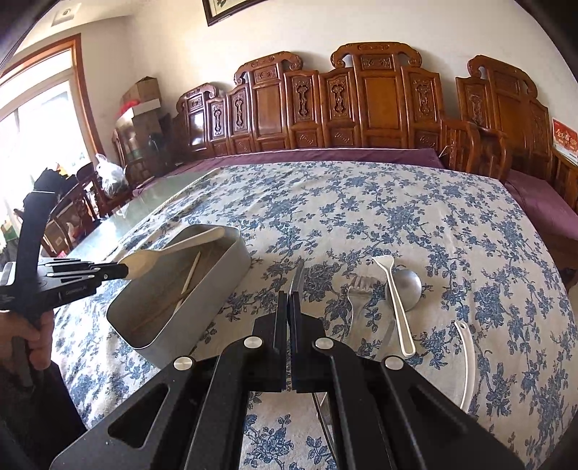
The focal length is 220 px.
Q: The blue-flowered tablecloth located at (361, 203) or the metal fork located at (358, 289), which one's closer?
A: the metal fork
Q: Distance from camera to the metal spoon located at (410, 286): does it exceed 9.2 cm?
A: yes
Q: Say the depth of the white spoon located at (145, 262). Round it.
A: 23 cm
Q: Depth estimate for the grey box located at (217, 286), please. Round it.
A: 25 cm
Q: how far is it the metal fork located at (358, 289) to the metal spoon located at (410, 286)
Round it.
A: 6 cm
